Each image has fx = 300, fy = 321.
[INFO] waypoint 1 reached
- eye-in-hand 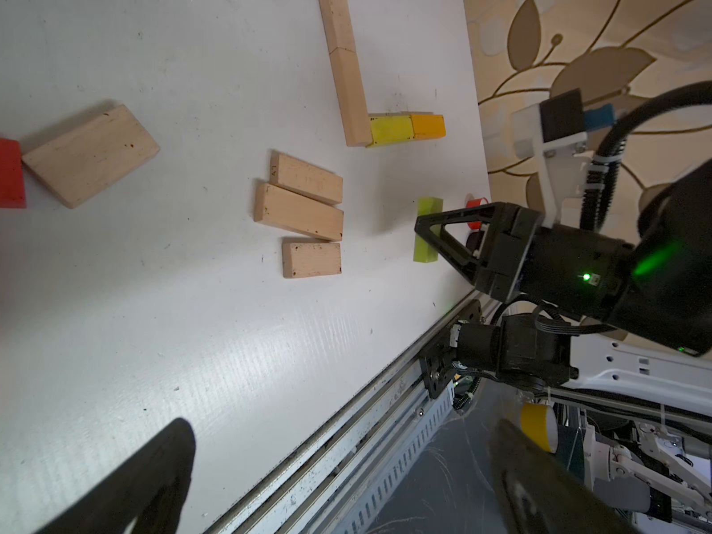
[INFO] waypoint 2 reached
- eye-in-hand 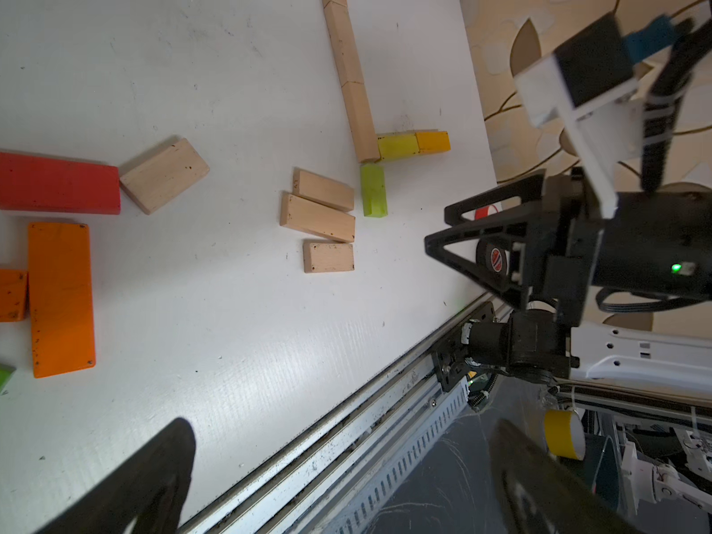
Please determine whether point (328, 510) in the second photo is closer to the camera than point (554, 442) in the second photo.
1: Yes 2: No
1

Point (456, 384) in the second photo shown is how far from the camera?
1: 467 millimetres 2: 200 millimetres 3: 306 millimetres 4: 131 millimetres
1

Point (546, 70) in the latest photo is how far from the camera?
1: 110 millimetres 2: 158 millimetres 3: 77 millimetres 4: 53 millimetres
2

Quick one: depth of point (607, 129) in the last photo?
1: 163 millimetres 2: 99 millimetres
1

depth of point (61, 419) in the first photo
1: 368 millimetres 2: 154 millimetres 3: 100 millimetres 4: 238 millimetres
2

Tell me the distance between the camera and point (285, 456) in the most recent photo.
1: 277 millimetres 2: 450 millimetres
1

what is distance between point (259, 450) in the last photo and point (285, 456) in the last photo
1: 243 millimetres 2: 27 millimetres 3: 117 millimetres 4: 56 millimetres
2

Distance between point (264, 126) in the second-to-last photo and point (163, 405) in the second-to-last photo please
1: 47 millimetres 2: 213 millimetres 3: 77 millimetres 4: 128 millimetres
2

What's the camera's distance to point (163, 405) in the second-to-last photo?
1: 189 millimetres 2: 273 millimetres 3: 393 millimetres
1

